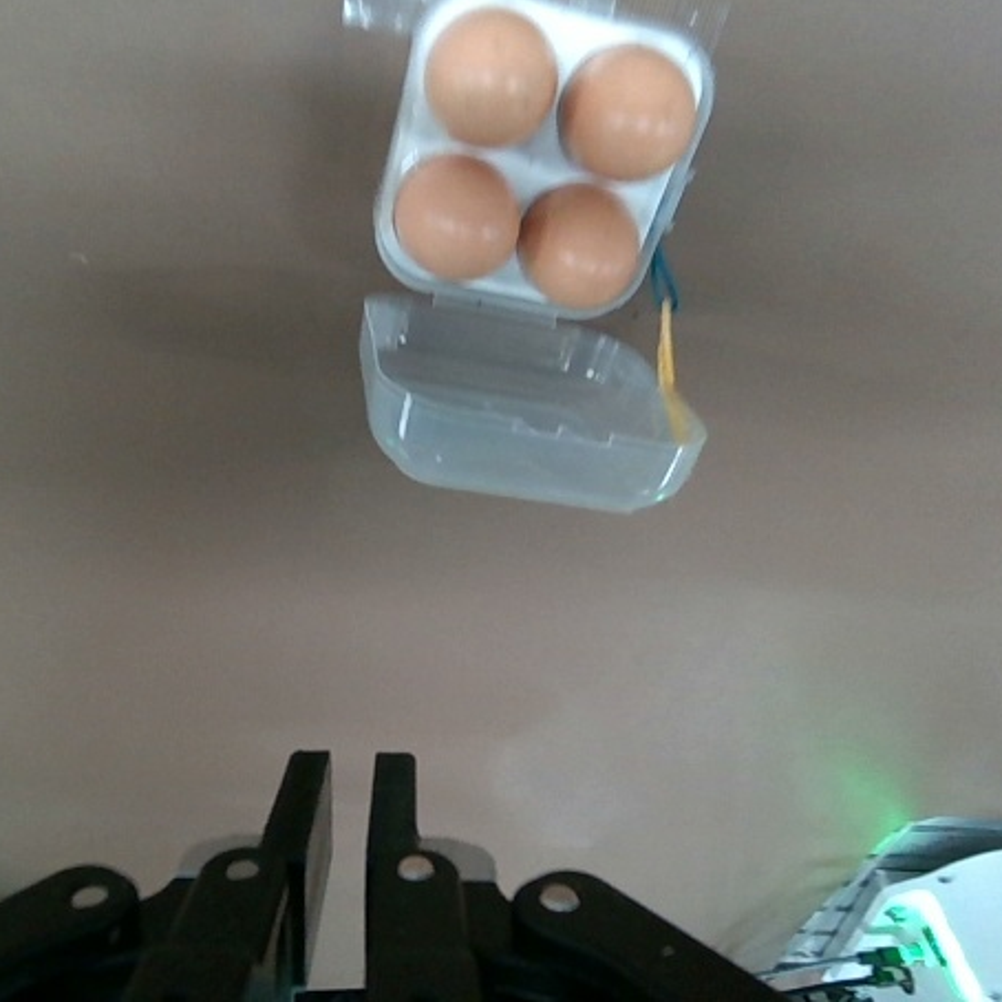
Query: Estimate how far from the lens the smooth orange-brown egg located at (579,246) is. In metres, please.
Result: 0.284 metres
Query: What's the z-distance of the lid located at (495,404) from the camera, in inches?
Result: 10.4 inches
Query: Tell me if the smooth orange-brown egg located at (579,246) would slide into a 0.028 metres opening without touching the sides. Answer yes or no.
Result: no
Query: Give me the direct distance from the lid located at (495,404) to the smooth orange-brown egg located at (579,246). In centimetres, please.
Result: 6.5 centimetres
